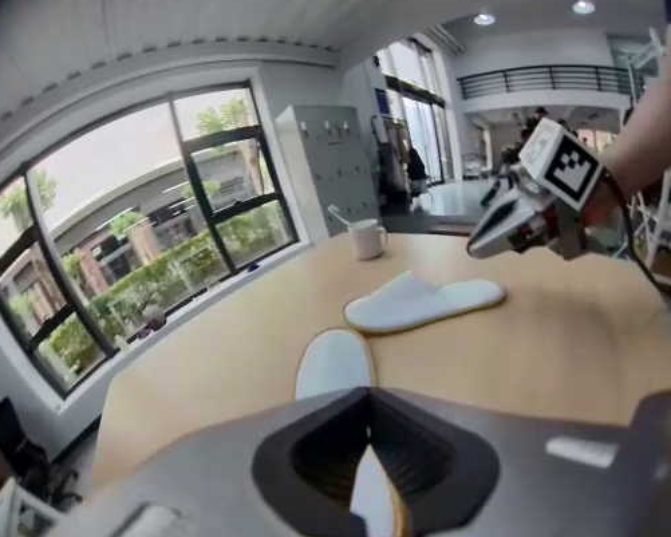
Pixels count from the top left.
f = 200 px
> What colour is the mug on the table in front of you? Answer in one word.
White
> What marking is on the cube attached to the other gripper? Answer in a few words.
A black-and-white square marker pattern
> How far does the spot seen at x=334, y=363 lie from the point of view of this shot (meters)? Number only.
0.24
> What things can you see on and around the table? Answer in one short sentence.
I can see a pair of slippers, a mug with something sticking out of it, another gripper, lockers and large windows.
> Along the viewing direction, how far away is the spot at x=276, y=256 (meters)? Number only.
2.36
